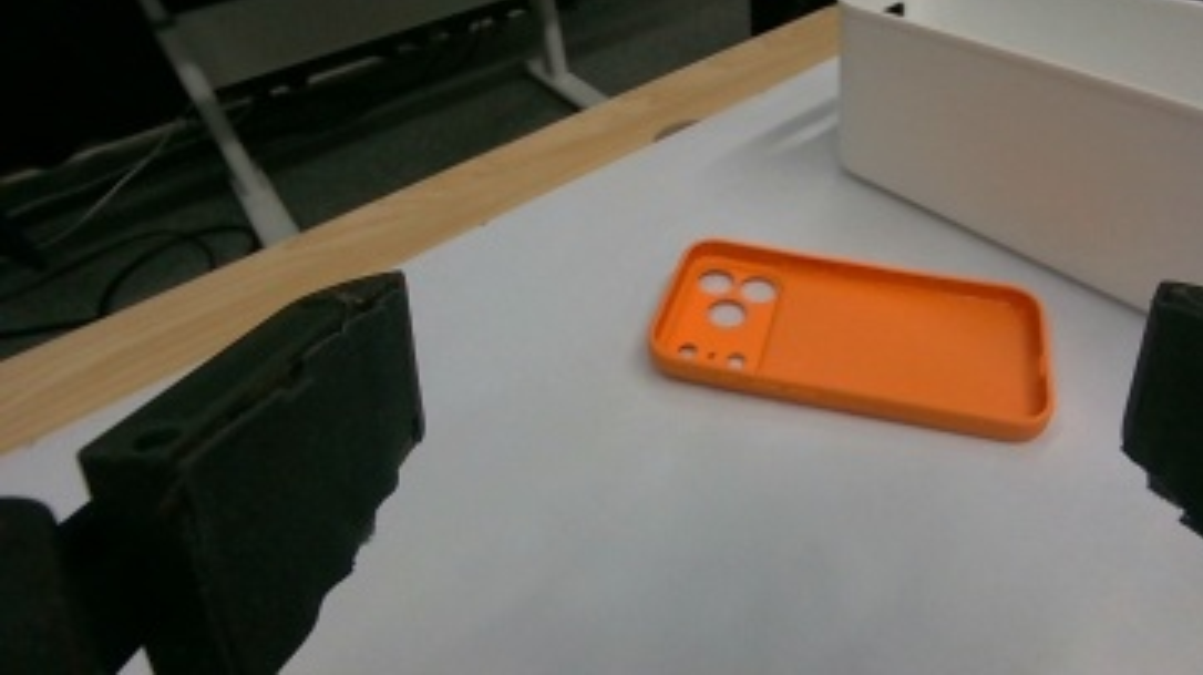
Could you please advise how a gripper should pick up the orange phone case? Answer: Gently grip its two long sides
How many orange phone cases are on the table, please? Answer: One
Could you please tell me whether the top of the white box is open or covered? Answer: Open
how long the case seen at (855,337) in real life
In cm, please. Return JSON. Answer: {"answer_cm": 15.6}
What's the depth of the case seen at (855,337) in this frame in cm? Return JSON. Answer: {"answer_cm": 29.7}
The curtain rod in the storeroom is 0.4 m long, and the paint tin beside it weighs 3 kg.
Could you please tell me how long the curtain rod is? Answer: 0.4 m
